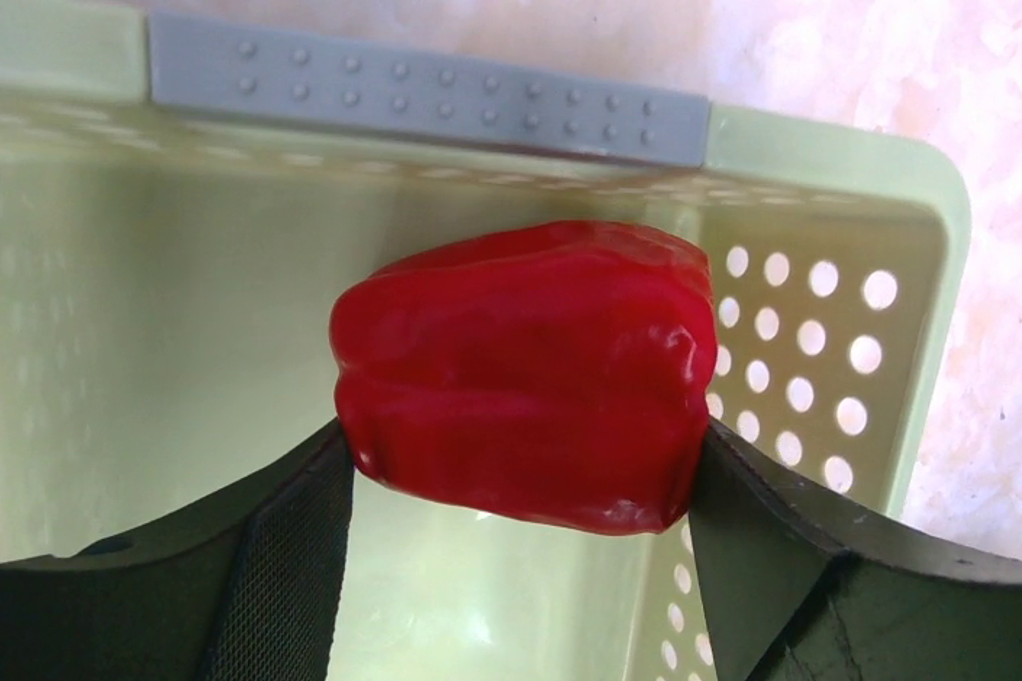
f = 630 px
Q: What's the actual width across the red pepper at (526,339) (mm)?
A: 70 millimetres
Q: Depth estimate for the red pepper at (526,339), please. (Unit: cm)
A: 11.2 centimetres
